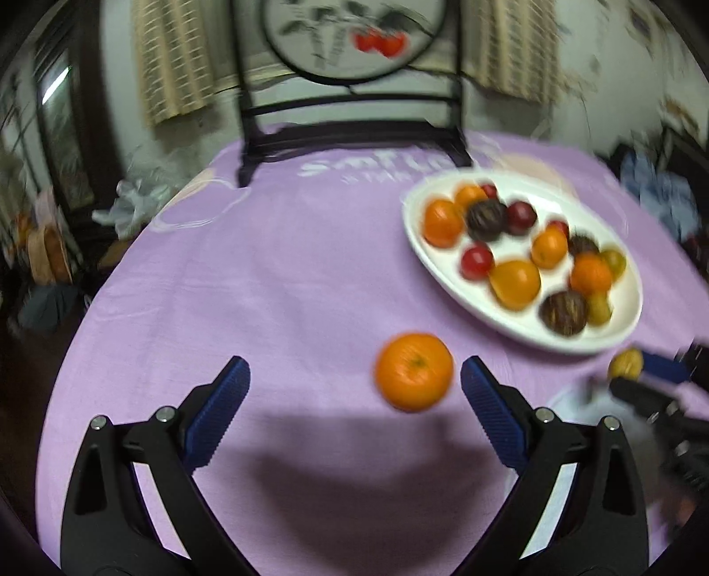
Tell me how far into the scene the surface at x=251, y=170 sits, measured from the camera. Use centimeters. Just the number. 38.6
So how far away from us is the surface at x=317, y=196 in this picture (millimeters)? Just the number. 310
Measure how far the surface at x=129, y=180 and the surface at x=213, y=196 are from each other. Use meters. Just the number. 1.177
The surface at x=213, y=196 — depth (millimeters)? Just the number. 340
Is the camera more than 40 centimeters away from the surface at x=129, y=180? Yep.
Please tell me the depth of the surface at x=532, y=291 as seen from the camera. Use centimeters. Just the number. 16.3
